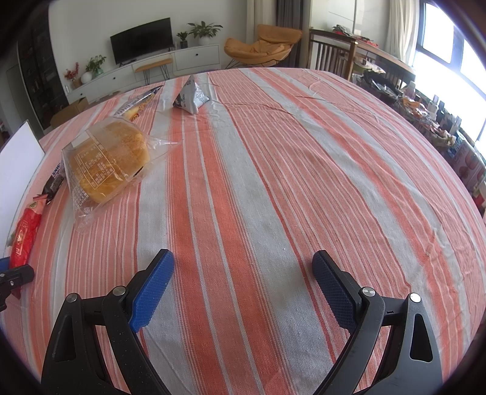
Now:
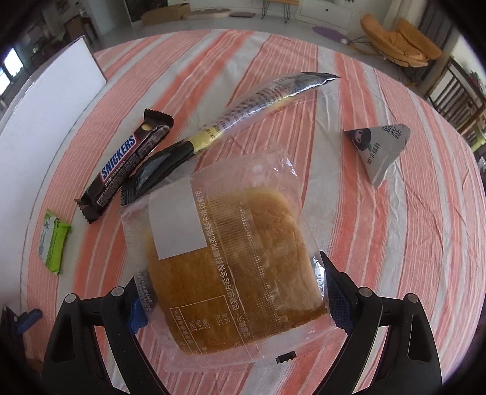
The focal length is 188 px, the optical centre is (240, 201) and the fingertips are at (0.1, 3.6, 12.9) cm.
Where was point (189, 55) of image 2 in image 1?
[90, 120]
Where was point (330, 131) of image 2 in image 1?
[164, 110]
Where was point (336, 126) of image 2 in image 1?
[168, 107]
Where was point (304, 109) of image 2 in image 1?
[150, 110]
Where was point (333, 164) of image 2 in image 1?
[165, 119]
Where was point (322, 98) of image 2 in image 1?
[161, 101]
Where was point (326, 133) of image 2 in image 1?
[162, 112]
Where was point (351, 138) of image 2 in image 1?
[176, 105]
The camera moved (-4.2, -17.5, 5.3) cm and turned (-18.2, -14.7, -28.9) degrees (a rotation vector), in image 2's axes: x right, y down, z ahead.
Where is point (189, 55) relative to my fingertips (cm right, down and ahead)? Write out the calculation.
Match in image 1: (90, 120)
Lens distortion: too large to triangulate
Depth by eye ≈ 19.7 cm
Right of the camera ≈ -7.0 cm
Down from the camera ≈ -20.5 cm
Offset = (right, down, depth) - fingertips = (-7.0, -20.5, 19.7) - (0.1, 3.6, 12.9) = (-7.1, -24.1, 6.8) cm
Between the fingers? no
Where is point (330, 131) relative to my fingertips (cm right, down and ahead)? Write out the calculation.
Match in image 1: (164, 110)
Lens distortion: too large to triangulate
Depth by eye ≈ 14.9 cm
Right of the camera ≈ 8.2 cm
Down from the camera ≈ -6.4 cm
Offset = (right, down, depth) - fingertips = (8.2, -6.4, 14.9) - (0.1, 3.6, 12.9) = (8.1, -10.0, 2.0) cm
Between the fingers? no
